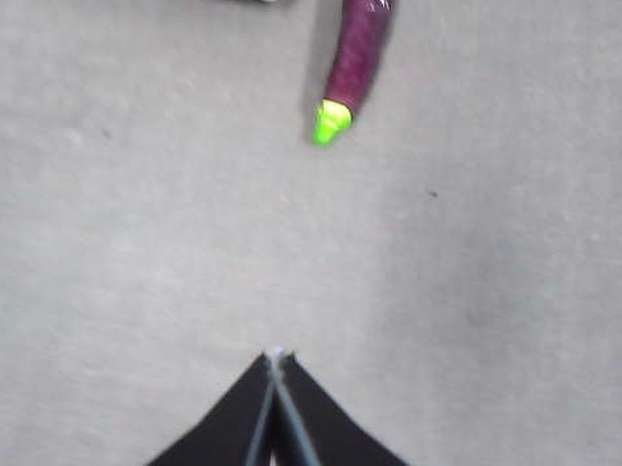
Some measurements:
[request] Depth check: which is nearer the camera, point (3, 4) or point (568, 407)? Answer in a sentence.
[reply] When point (3, 4) and point (568, 407) are compared by distance to the camera, the closer is point (568, 407).
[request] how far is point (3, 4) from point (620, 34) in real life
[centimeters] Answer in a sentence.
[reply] Measured in 3D, the distance from point (620, 34) to point (3, 4) is 52.2 centimeters.
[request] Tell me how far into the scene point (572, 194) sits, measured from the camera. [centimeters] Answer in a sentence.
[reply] Point (572, 194) appears at a camera distance of 47.4 centimeters.
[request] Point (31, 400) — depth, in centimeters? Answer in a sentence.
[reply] By my estimate, point (31, 400) is 36.1 centimeters from the camera.
